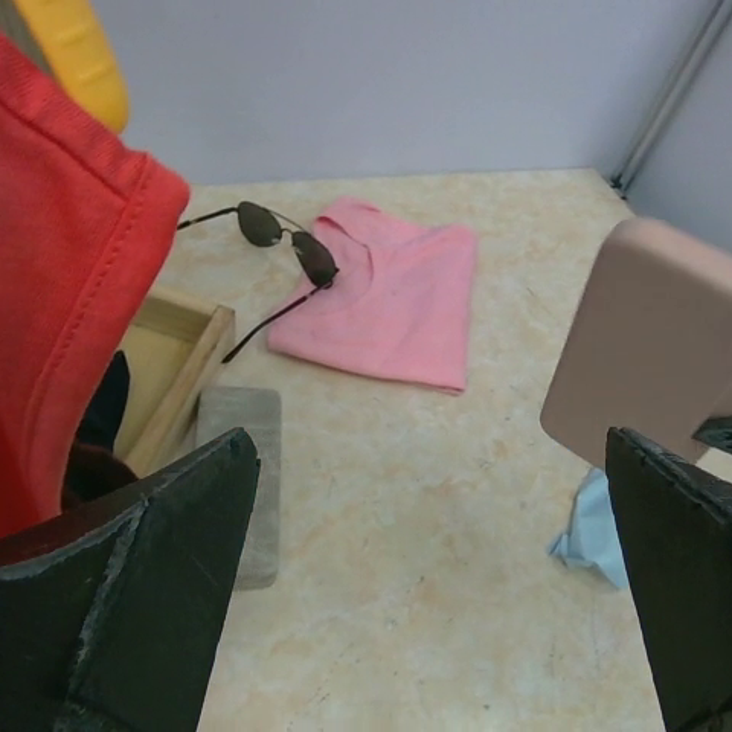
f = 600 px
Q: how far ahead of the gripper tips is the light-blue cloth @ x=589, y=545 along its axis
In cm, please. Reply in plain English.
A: 13.7 centimeters along the approach axis.
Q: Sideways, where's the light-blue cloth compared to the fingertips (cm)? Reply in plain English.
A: Roughly 13.9 centimeters right.
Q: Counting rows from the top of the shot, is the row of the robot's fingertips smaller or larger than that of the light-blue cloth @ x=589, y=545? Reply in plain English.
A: The row number is smaller for the robot's fingertips.
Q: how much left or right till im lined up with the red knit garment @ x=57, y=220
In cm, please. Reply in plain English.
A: Around 6.3 centimeters left.
